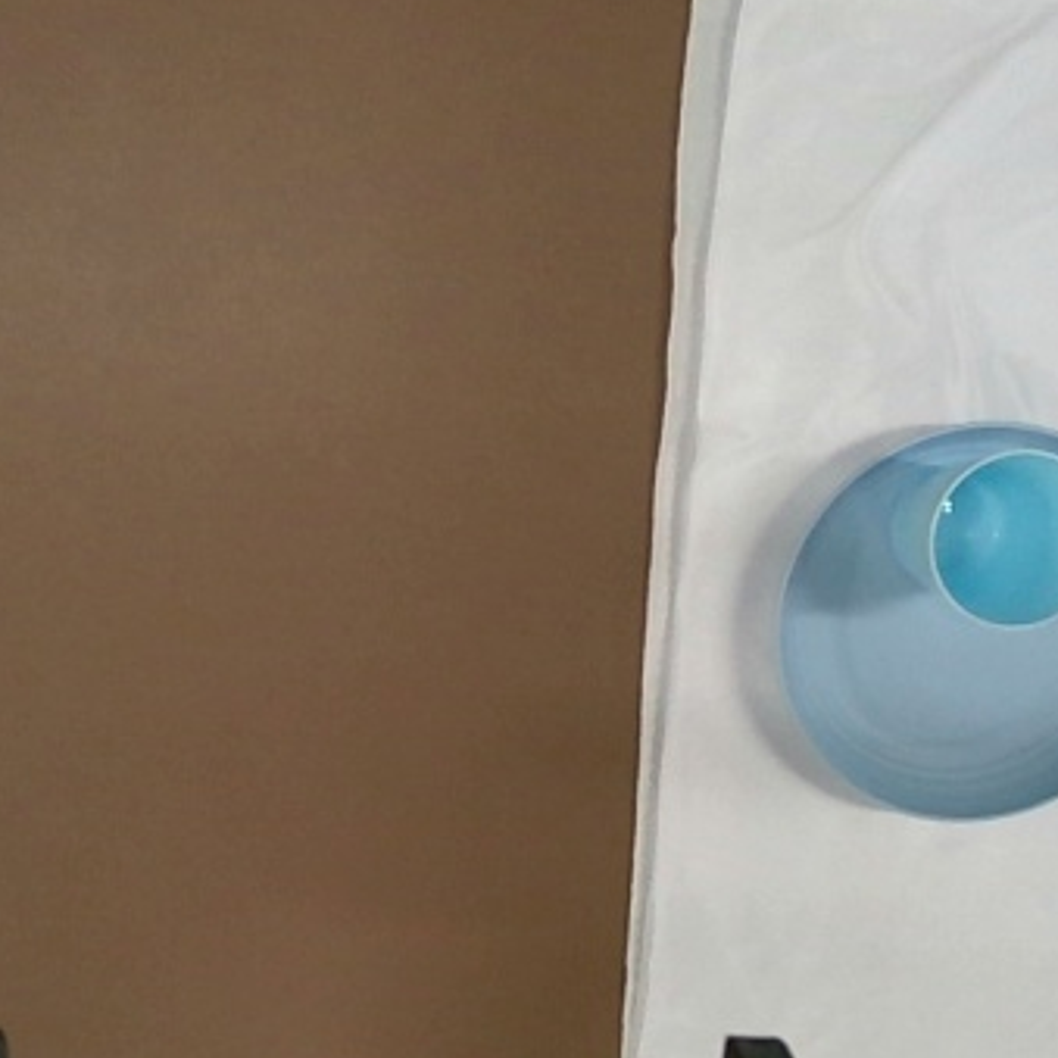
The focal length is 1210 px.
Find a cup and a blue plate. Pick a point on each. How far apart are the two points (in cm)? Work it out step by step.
Cup: at (1003, 535), depth: about 57.7 cm
Blue plate: at (953, 716), depth: about 61.7 cm
Gap in the image plane: about 8.9 cm
Depth gap = 61.7 - 57.7 = 4.0 cm
Total distance = sqrt(gap in the image plane^2 + depth gap^2) = sqrt(8.9^2 + 4.0^2) = 9.8 cm
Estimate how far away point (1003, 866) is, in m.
0.641
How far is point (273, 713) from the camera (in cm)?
63.4
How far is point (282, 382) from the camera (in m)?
0.599
